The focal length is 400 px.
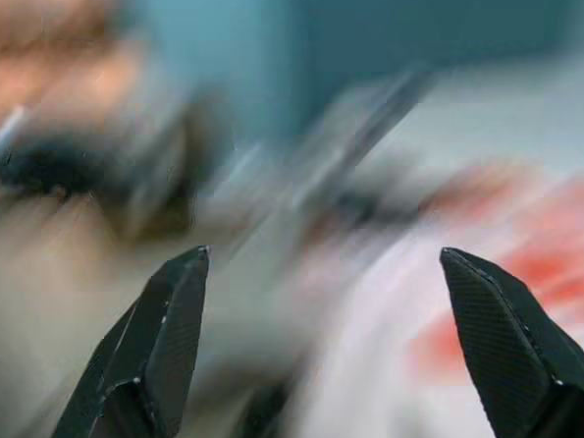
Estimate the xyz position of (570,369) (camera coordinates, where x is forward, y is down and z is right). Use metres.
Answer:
(0.068, 0.026, 0.048)

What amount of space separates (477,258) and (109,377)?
0.289 ft

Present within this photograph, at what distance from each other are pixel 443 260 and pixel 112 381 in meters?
0.09

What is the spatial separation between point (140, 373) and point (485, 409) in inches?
3.01

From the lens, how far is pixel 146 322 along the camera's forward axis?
76 millimetres

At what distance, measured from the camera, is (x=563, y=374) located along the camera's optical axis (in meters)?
0.07

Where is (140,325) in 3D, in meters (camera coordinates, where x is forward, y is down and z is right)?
(0.076, 0.020, -0.029)

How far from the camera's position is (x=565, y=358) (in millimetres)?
70

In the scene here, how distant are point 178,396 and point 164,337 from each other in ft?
0.05

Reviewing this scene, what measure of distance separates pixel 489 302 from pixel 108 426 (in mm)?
77

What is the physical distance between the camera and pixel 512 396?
0.258ft

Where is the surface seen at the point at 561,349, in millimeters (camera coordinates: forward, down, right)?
(72, 24, 49)

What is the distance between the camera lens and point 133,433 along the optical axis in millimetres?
70

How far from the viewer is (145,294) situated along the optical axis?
86mm

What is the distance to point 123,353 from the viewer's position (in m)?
0.07

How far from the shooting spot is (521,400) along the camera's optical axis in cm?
7.5

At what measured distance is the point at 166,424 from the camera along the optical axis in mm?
77
